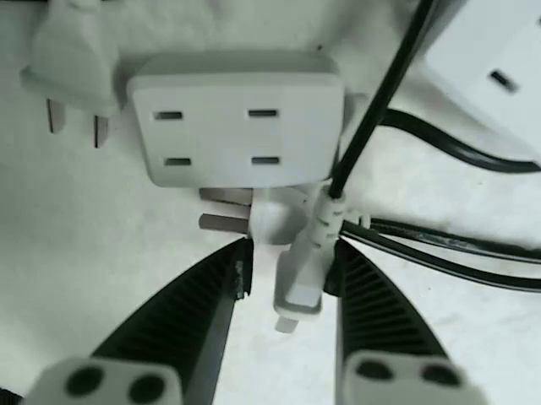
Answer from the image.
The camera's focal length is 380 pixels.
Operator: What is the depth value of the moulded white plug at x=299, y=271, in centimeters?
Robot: 10.9 cm
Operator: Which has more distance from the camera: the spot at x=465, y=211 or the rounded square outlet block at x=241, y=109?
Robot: the spot at x=465, y=211
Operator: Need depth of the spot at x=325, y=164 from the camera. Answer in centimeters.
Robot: 9.6 cm
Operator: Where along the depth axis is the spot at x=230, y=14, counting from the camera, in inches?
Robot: 3.7 in
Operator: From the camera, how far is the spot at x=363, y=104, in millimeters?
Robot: 102 mm
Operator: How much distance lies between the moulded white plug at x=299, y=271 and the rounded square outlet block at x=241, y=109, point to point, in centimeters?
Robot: 4.9 cm
